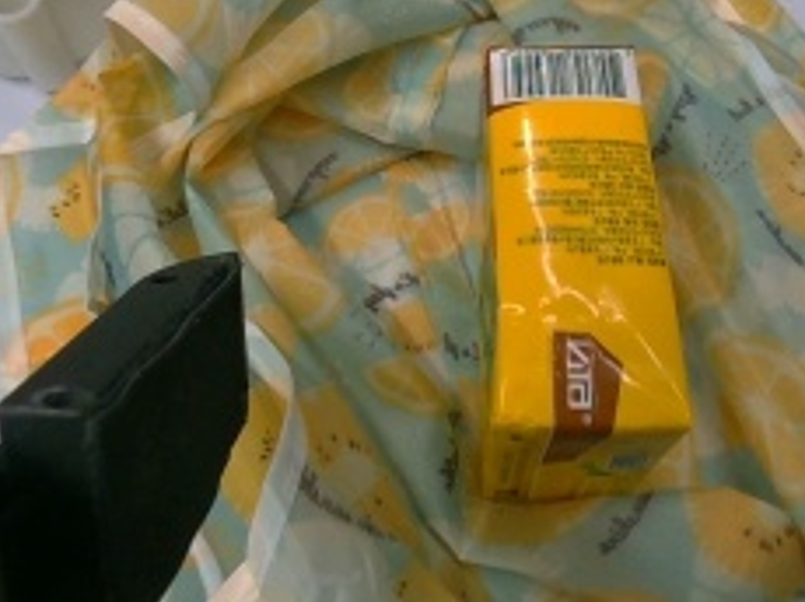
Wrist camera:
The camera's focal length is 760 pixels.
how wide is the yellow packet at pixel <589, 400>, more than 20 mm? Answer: Yes.
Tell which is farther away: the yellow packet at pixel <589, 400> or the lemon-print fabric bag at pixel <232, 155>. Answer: The lemon-print fabric bag.
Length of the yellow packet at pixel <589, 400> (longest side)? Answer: About 11.2 cm.
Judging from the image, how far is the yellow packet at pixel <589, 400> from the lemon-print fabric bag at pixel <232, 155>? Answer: About 13.4 cm.
